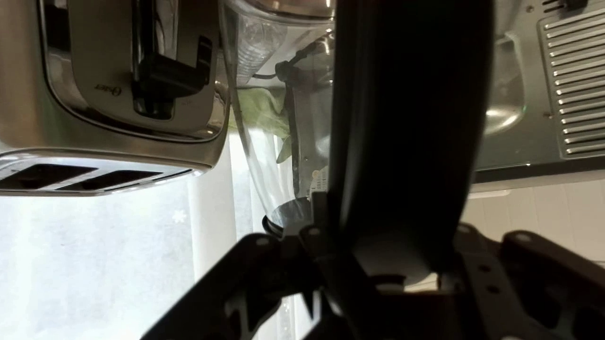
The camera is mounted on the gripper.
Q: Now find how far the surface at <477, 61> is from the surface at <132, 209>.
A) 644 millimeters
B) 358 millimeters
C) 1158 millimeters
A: A
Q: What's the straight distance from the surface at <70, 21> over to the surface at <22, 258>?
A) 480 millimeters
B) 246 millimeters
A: A
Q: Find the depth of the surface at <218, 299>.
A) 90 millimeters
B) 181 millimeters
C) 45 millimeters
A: A
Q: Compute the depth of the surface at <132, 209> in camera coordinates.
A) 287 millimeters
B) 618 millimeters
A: B
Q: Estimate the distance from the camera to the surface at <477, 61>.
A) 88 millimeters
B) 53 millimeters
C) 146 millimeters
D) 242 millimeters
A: A
